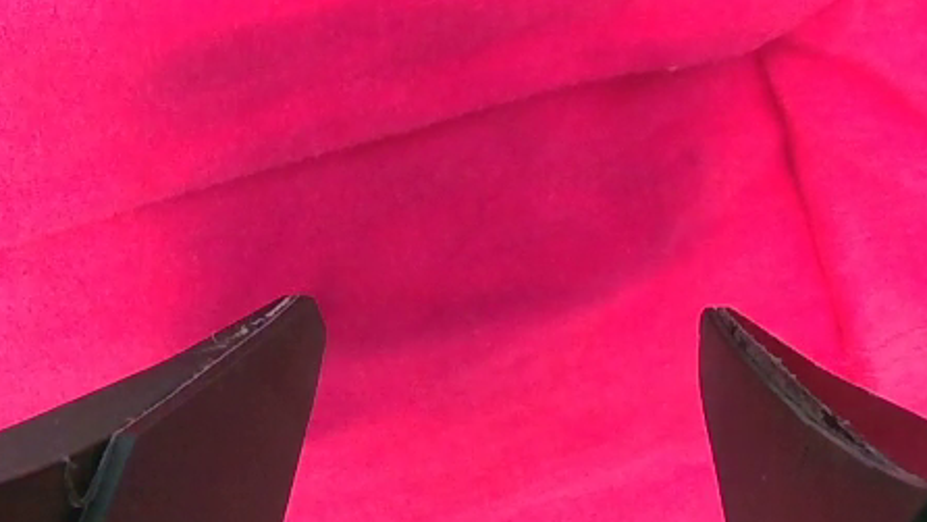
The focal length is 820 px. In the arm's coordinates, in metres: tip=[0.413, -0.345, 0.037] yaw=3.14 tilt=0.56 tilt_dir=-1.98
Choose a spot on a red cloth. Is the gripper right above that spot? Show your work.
Red cloth: at (368, 17)
Where the gripper would land: (496, 299)
Error right in the image ≈ -0.020 m
Error up in the image ≈ 0.055 m
Image right, in the arm's axes = (cos(yaw), sin(yaw)) = (cos(3.14), sin(3.14)) = (-1.000, 0.002)
Image up, in the arm's axes = (-sin(yaw), cos(yaw)) = (-0.002, -1.000)
Move = error right × image right + error up × image up = -0.020 × (-1.000, 0.002) + 0.055 × (-0.002, -1.000) = (0.020, -0.055) m
New position = tip + move = (0.413, -0.345) + (0.020, -0.055) = (0.433, -0.400) m
Distance to move = √(0.020² + (-0.055)²) = 0.059 m
Lined up (within 0.02 m)? 0.059 ≥ 0.02, so no
